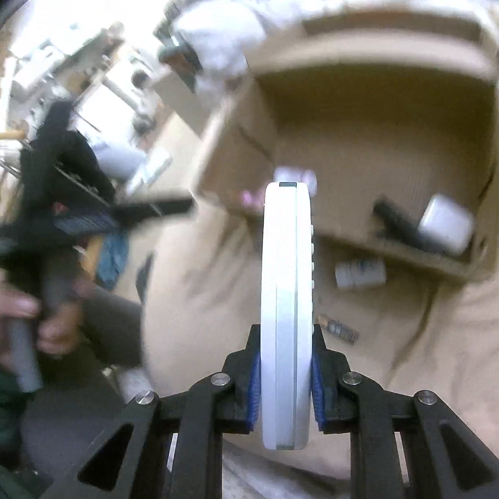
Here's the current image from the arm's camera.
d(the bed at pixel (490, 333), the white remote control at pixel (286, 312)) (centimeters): 20.3
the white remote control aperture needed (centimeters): 2.1
